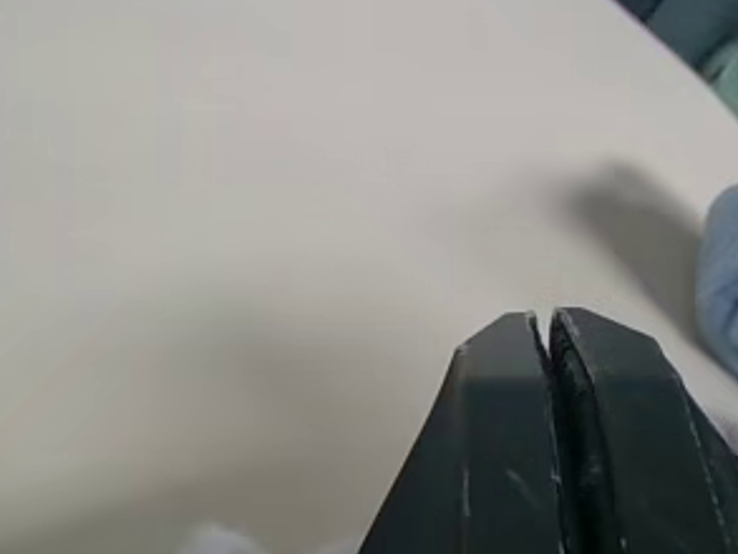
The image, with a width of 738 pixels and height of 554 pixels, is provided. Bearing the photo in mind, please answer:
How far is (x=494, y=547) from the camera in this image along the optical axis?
0.062m

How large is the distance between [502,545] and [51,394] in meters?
0.117

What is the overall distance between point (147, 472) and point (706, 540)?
0.116 metres

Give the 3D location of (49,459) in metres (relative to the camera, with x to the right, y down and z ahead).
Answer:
(-0.048, 0.027, 0.154)

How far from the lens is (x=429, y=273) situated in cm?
26.6

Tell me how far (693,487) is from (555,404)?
0.047 feet

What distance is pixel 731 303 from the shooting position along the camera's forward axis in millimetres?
341

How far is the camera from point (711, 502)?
66 millimetres

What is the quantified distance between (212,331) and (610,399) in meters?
0.132

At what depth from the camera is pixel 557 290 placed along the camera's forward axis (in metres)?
0.306

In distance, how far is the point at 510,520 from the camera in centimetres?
6.5

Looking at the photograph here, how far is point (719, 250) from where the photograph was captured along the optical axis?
0.358m

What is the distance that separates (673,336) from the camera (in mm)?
336

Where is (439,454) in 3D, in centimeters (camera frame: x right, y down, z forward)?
(0.5, 1.3, 7.3)

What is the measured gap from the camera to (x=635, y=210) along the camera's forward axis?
1.336 ft

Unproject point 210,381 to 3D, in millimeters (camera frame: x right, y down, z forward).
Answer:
(-29, 19, 186)

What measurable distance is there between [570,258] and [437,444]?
264 mm
